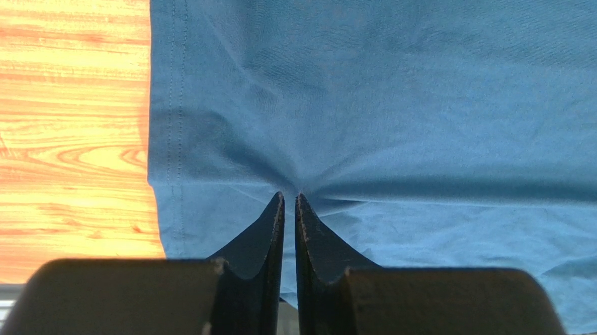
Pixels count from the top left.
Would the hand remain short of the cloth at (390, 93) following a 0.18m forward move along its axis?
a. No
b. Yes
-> a.
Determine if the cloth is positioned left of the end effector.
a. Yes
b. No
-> b.
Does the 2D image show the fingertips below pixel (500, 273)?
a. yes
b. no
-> b.
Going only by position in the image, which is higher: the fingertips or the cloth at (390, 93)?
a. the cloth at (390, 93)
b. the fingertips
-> a.
